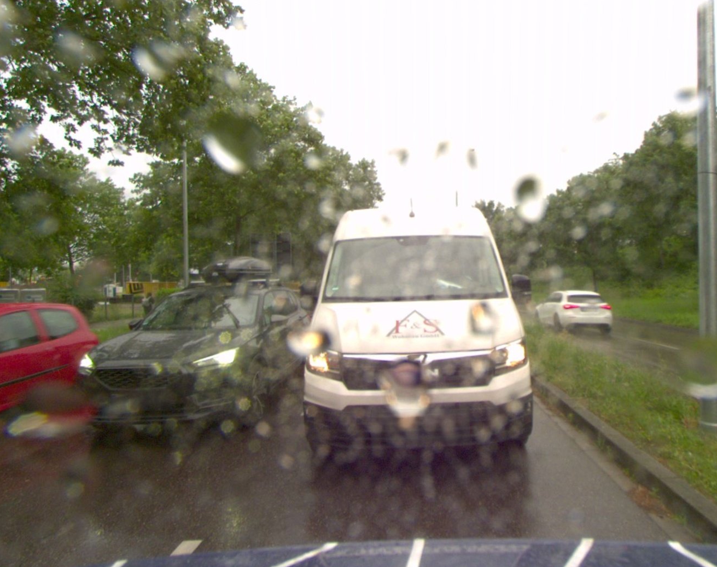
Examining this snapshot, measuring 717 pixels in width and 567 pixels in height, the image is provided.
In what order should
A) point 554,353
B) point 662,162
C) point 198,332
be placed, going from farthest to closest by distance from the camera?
point 662,162, point 554,353, point 198,332

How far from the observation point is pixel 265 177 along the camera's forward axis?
24.5 metres

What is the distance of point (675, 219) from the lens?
20576mm

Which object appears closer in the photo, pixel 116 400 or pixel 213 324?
pixel 116 400

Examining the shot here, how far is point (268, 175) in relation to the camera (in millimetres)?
24444

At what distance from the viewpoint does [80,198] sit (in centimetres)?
1399

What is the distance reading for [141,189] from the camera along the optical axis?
23.5 meters

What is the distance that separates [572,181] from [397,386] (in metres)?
39.6

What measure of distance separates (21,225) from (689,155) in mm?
23943

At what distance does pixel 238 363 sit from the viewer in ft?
18.3

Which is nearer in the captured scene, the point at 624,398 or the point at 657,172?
the point at 624,398

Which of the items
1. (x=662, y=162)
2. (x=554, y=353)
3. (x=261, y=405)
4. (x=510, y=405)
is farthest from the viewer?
(x=662, y=162)

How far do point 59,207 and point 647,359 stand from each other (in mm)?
15529

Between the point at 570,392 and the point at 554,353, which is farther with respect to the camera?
the point at 554,353

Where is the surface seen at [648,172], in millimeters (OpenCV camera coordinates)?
(14774, -5596, 23557)

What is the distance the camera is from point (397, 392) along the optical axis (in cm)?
376

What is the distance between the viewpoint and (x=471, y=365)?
3763 mm

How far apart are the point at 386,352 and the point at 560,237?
37.1 metres

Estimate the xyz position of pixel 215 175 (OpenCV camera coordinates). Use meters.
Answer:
(-6.16, -4.80, 23.32)

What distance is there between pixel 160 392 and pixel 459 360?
126 inches

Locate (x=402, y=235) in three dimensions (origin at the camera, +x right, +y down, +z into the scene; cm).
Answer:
(53, -53, 548)

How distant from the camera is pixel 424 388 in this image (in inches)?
148

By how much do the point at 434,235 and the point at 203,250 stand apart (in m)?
45.2
